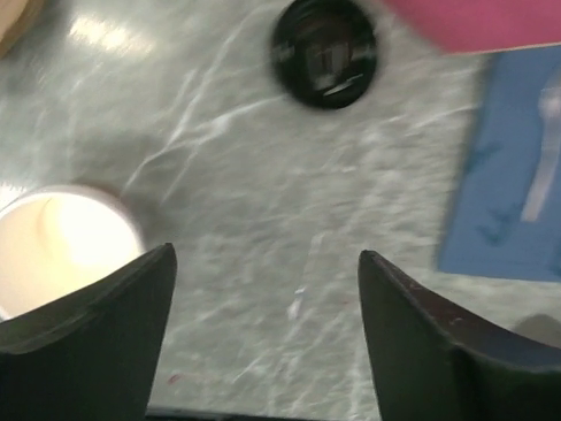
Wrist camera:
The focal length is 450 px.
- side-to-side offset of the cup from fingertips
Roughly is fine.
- Left: 16 cm
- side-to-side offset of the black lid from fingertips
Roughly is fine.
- Right: 4 cm
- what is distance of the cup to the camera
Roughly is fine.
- About 33 cm
